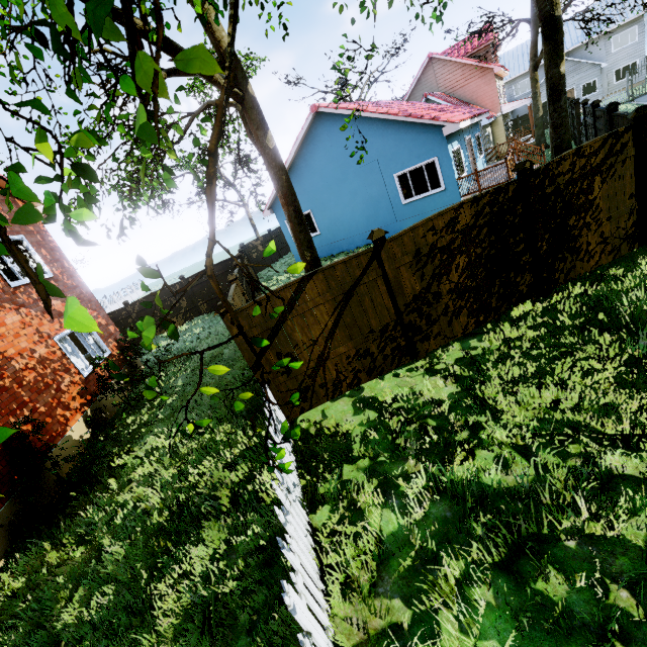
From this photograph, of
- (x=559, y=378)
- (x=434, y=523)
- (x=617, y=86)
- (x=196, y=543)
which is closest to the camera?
(x=434, y=523)

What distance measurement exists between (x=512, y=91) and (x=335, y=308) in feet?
162

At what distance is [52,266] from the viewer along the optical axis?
418 inches

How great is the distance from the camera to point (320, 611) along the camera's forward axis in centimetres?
285

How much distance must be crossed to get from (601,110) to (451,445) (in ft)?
37.9

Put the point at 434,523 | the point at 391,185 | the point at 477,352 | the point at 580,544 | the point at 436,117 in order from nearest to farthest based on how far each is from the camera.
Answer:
the point at 580,544 → the point at 434,523 → the point at 477,352 → the point at 436,117 → the point at 391,185

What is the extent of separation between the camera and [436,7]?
5805 mm

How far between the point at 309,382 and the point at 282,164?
208 inches

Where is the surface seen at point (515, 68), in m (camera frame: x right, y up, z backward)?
(22.98, 30.63, -38.81)

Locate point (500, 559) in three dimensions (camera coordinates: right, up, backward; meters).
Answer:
(1.56, -2.07, -2.84)

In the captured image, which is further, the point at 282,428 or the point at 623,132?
the point at 623,132

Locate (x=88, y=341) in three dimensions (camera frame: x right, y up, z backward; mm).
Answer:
(-7720, -581, -10625)

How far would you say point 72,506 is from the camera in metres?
6.42

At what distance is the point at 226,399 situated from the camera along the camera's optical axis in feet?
26.1

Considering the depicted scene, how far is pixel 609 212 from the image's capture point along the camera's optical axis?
6.27 metres

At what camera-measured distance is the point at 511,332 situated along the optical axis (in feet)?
20.5

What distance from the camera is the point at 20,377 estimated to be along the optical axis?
758cm

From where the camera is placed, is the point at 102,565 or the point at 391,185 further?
the point at 391,185

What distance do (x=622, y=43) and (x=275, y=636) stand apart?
2141 inches

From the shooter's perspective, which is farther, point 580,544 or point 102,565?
point 102,565

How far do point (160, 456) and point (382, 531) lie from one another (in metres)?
5.07

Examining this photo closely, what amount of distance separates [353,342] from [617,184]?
5.84 metres

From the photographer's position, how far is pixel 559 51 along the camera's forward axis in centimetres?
845
